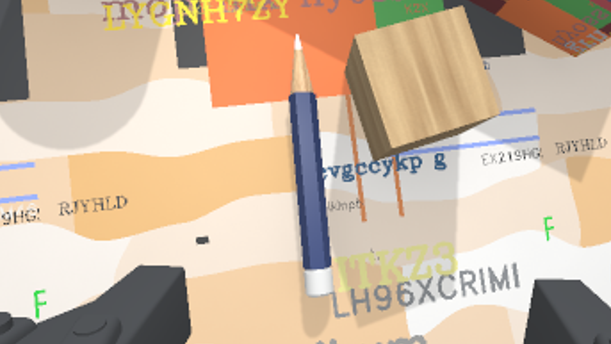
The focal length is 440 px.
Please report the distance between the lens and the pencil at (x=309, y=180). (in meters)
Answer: Around 0.16 meters.
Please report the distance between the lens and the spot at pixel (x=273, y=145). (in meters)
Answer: Around 0.17 meters.
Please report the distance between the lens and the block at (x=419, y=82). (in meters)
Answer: Around 0.13 meters.
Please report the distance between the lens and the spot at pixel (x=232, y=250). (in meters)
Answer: Around 0.16 meters.
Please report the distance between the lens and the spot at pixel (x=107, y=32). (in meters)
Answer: Around 0.17 meters.
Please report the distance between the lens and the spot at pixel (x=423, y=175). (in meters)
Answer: Around 0.16 meters.
